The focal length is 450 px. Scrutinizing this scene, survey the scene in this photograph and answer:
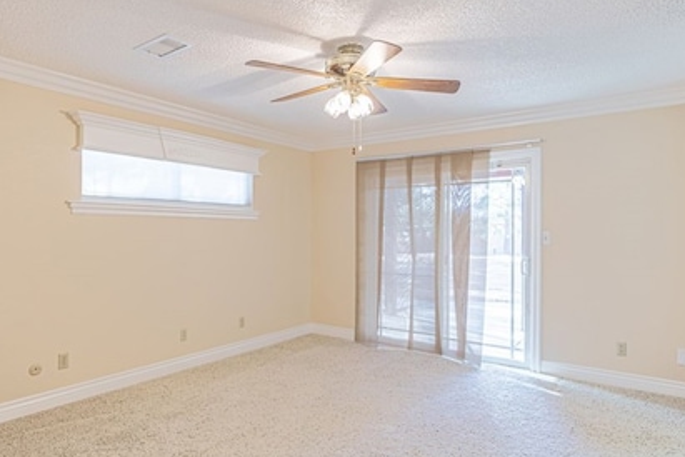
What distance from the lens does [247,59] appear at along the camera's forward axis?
2820 millimetres

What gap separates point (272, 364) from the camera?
13.7 ft

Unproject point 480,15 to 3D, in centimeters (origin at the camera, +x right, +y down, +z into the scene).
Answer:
(69, -106, 226)

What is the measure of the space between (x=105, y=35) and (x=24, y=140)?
43.7 inches

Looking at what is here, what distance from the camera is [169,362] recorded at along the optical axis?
12.8 ft

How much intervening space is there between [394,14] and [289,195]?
3.18 m

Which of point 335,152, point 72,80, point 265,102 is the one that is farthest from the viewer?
point 335,152

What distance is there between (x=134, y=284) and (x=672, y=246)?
169 inches

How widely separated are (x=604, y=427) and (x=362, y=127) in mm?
3293

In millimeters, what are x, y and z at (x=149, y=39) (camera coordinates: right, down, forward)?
(-1103, -1077, 2530)

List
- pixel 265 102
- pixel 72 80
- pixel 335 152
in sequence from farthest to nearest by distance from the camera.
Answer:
pixel 335 152 → pixel 265 102 → pixel 72 80

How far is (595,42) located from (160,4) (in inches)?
93.7

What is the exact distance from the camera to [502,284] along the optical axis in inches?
169

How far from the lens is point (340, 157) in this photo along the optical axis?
528 centimetres

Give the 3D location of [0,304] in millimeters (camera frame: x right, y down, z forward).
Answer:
(-2258, 501, 2900)

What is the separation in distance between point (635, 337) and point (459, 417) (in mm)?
1733

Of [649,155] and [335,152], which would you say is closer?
[649,155]

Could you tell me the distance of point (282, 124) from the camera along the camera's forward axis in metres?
4.54

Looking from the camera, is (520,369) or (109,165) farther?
(520,369)

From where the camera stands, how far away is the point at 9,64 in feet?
9.46

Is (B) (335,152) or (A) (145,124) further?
(B) (335,152)

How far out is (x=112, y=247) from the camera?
11.6 feet

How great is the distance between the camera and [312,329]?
17.9 feet
